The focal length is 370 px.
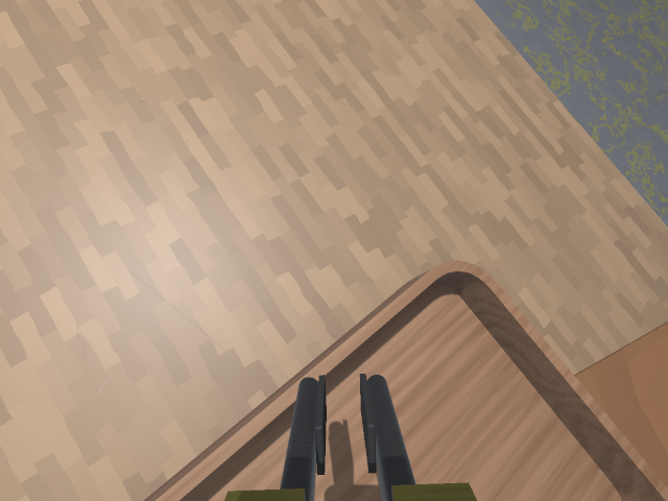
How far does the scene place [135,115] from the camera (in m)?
0.265

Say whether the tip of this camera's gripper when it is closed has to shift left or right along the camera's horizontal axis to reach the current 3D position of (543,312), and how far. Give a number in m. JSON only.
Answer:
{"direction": "right", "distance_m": 0.161}

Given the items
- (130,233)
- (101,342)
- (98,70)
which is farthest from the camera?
(98,70)

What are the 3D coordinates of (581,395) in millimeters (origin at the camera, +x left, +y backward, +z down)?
(-156, -229, 91)

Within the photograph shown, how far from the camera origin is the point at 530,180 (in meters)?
0.325

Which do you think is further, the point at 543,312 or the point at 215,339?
the point at 543,312

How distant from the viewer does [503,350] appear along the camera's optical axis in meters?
0.266

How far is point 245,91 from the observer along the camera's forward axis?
29.0cm

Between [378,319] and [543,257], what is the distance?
17.5 cm

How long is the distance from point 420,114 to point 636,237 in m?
0.226

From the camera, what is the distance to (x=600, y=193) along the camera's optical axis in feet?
1.110

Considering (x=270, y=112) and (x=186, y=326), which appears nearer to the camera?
(x=186, y=326)

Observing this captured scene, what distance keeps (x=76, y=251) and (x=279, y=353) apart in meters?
0.143

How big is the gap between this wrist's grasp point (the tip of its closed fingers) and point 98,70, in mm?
288

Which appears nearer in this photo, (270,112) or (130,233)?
(130,233)

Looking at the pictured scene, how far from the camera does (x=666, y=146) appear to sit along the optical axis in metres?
1.627

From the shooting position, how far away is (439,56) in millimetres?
347

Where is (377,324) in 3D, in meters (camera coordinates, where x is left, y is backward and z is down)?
(-0.025, -0.215, 0.043)

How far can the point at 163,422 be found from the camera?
21.2 cm

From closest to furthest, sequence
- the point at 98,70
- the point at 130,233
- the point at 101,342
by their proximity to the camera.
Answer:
the point at 101,342 → the point at 130,233 → the point at 98,70

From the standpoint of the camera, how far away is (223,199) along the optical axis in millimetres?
260

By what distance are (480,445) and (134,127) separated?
1.064 feet

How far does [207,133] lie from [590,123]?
1.819 metres

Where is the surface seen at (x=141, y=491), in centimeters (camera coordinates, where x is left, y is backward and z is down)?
(10.6, -20.1, 13.2)

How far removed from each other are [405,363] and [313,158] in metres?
0.167

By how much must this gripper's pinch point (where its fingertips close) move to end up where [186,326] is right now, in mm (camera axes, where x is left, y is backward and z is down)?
(97, -86, -8)
